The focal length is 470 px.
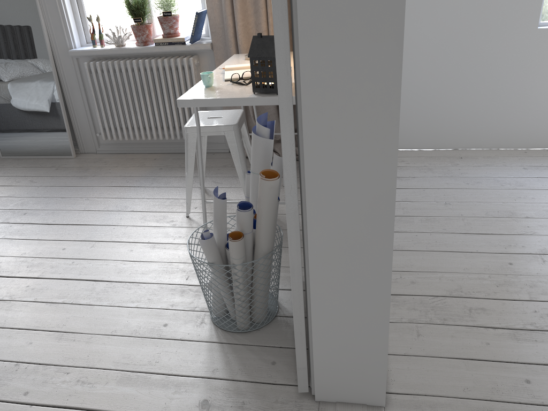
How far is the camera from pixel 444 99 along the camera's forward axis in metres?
3.27

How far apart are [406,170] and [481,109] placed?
2.31 feet

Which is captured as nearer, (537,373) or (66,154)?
(537,373)

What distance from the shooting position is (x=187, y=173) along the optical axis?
2.68 metres

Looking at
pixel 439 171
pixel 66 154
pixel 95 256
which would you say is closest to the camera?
pixel 95 256

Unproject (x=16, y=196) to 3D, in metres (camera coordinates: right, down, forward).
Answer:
(-1.75, -0.05, 3.22)

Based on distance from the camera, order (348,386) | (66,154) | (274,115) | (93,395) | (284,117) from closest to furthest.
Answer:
(284,117), (348,386), (93,395), (274,115), (66,154)

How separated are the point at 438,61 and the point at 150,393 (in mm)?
2679

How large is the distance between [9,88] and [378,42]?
3.54 m

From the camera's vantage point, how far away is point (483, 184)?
9.42ft

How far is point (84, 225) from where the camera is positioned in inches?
109

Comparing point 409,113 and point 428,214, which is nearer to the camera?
point 428,214

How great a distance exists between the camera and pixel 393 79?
41.3 inches

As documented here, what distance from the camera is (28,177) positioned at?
352cm

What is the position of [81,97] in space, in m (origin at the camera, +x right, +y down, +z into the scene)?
(-1.49, -0.83, 3.68)

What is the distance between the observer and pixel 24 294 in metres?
2.21

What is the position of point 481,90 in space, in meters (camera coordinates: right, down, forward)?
(1.40, -0.76, 3.20)

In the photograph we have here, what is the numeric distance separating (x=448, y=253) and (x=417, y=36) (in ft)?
5.21

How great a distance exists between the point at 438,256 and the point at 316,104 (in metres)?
1.41

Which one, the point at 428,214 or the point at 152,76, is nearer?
the point at 428,214

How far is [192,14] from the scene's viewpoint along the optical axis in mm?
3394

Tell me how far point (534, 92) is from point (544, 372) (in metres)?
2.18

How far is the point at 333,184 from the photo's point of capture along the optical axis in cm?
119
